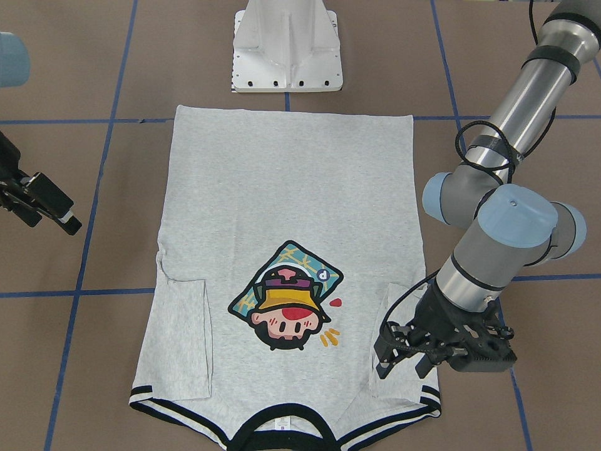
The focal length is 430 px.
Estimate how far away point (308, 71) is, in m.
1.048
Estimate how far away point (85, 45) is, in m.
1.068
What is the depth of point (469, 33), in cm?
114.1
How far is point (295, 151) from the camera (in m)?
0.961
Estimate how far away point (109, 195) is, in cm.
89.5
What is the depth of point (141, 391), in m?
0.720
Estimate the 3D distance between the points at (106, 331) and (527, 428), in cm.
76.3
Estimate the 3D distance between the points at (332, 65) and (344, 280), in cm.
54.9
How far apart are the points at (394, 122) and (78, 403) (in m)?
0.843
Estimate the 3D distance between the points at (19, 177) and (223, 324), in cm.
40.3
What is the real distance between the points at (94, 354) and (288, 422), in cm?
36.4
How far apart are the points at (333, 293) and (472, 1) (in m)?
0.912
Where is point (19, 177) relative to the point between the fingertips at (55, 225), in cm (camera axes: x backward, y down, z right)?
8.8, -6.0, 0.8
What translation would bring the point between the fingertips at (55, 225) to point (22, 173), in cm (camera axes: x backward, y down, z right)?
8.8, -6.5, 1.2
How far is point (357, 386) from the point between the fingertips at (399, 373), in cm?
12.3
